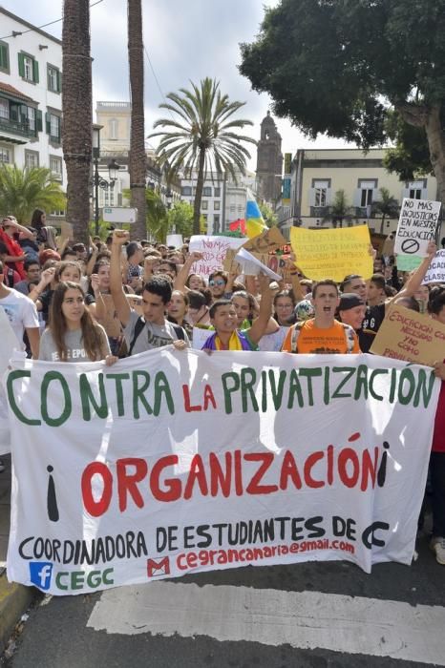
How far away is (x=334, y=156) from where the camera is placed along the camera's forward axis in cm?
4203

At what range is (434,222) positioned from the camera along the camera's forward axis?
594 centimetres

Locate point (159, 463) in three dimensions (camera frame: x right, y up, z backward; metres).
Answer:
(-0.37, -0.76, -3.01)

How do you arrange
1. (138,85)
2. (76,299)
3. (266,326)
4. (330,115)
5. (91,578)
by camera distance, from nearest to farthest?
(91,578) < (76,299) < (266,326) < (138,85) < (330,115)

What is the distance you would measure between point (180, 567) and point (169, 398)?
98 cm

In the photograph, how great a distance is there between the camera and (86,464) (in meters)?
2.90

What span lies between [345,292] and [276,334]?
0.76 m

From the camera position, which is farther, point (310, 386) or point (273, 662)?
point (310, 386)

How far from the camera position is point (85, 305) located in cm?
348

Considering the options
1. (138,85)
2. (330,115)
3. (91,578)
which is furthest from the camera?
(330,115)

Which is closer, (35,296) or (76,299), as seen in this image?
(76,299)

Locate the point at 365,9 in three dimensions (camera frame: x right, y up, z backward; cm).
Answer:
(356, 812, -1271)

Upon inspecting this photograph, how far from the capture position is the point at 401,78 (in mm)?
13570

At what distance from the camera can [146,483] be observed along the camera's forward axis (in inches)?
117

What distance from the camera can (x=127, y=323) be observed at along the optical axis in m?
3.59

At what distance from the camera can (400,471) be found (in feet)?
10.5

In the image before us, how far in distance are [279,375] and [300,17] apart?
48.3 ft

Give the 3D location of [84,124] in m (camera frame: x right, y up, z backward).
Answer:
(-2.28, 3.47, -8.42)

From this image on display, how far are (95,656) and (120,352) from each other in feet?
6.63

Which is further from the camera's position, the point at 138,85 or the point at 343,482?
the point at 138,85

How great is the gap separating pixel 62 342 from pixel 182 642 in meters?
1.91

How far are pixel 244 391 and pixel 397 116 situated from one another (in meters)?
17.7

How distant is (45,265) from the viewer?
5.76 metres
